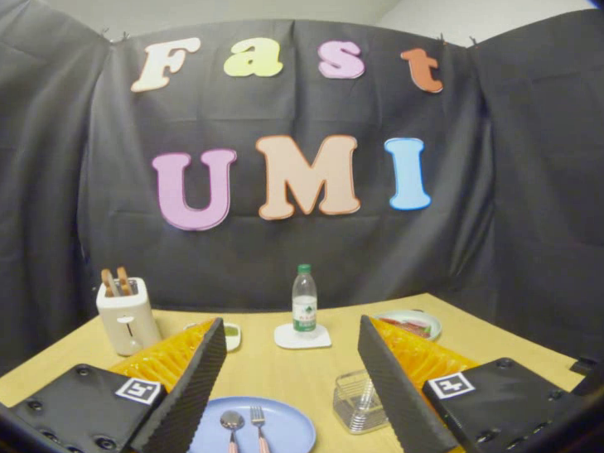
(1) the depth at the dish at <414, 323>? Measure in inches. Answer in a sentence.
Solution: In camera coordinates, the dish at <414, 323> has a depth of 25.4 in.
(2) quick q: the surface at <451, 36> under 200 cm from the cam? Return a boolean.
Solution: True
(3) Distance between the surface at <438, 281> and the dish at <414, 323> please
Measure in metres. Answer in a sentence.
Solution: Measured in 3D, the distance from the surface at <438, 281> to the dish at <414, 323> is 0.398 m.
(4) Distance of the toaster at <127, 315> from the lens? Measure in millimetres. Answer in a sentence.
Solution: In camera coordinates, the toaster at <127, 315> has a depth of 468 mm.
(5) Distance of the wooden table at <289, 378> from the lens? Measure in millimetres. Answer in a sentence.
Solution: The camera is separated from the wooden table at <289, 378> by 478 mm.
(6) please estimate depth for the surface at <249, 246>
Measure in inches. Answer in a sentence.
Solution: The surface at <249, 246> sits 35.1 in from the camera.
